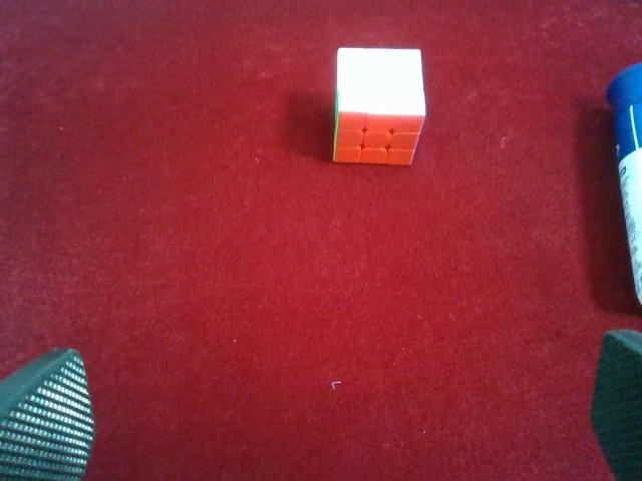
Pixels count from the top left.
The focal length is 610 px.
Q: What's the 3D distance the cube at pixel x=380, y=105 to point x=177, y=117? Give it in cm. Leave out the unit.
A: 15.7
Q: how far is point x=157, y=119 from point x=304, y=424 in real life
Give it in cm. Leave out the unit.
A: 24.4
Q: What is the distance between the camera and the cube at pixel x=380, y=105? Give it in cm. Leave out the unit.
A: 38.6
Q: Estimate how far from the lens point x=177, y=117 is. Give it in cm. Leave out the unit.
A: 44.9
